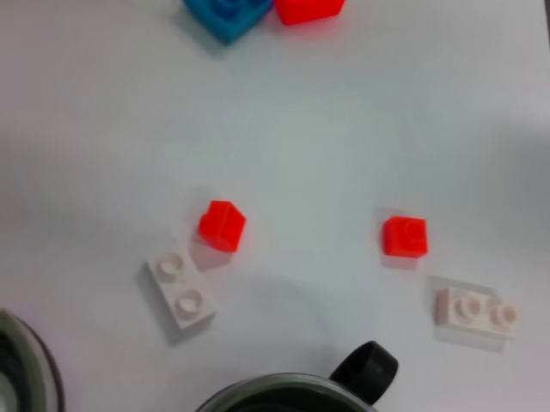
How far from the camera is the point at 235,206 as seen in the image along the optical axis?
0.740 ft

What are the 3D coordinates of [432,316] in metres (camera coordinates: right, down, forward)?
(0.070, 0.046, 0.226)

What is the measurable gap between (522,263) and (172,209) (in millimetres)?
161

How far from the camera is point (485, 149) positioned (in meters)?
0.262

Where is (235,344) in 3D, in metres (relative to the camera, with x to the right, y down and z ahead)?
(-0.013, 0.053, 0.206)

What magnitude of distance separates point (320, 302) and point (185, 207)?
70 millimetres

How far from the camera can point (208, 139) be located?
0.234m

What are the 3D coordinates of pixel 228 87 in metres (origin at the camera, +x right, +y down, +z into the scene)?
(-0.019, -0.057, 0.245)

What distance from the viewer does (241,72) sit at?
24.9 cm

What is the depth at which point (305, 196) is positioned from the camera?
0.234 meters

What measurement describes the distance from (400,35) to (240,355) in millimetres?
183

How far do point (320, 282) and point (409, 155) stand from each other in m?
0.079

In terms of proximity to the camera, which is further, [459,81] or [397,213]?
[459,81]

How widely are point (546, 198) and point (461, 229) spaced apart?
2.02 inches

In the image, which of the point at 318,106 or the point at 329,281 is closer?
the point at 329,281

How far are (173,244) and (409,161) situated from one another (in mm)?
118

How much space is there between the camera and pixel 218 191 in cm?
22.6

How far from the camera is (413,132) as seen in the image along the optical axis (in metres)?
0.257

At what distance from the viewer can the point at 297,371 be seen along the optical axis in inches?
8.17

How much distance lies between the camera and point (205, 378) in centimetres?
19.9

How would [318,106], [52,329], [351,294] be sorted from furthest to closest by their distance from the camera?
[318,106] → [351,294] → [52,329]

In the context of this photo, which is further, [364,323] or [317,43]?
[317,43]

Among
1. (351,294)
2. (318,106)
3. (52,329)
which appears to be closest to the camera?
(52,329)
